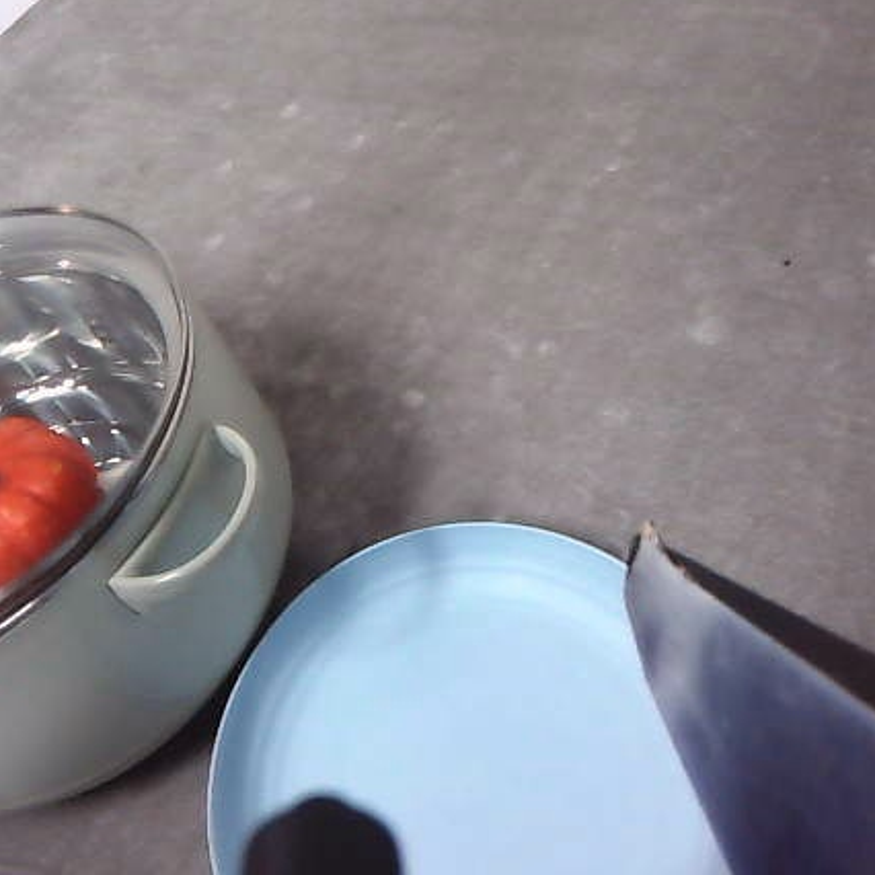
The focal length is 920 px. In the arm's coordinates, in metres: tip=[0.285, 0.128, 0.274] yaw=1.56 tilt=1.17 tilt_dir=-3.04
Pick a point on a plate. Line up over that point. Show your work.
Plate: at (457, 711)
Spot straight below the gripper: below the image
Gap right in the image: about 0.021 m
Gap up in the image: about -0.039 m (as if seen from straight overhead; perspective puts the point's pixel above the landing spot)
Image right, in the arm's axes = (cos(yaw), sin(yaw)) = (cos(1.56), sin(1.56)) = (0.011, 1.000)
Image up, in the arm's axes = (-sin(yaw), cos(yaw)) = (-1.000, 0.011)
Move = gap right * image right + gap up * image up = 0.021 * (0.011, 1.000) + (-0.039) * (-1.000, 0.011) = (0.039, 0.021) m
Target = tip + move = (0.285, 0.128) + (0.039, 0.021) = (0.324, 0.149) m
Length of the move = sqrt(0.039^2 + 0.021^2) = 0.044 m
Lined up to begin with (within 0.02 m)? 0.044 >= 0.02, so no
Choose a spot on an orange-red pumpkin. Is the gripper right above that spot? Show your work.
Orange-red pumpkin: at (7, 489)
Spot straight below the gripper: below the image
Gap right in the image: about -0.170 m
Gap up in the image: about 0.163 m
Image right, in the arm's axes = (cos(yaw), sin(yaw)) = (cos(1.56), sin(1.56)) = (0.011, 1.000)
Image up, in the arm's axes = (-sin(yaw), cos(yaw)) = (-1.000, 0.011)
Move = gap right * image right + gap up * image up = -0.170 * (0.011, 1.000) + 0.163 * (-1.000, 0.011) = (-0.165, -0.168) m
Target = tip + move = (0.285, 0.128) + (-0.165, -0.168) = (0.120, -0.040) m
Length of the move = sqrt((-0.165)^2 + (-0.168)^2) = 0.235 m
Lined up (within 0.02 m)? 0.235 >= 0.02, so no
